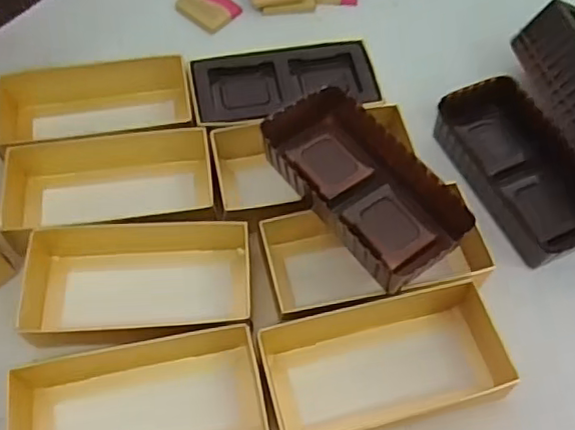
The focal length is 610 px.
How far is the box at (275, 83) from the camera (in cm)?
38.9
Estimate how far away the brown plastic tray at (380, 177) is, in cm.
32.4
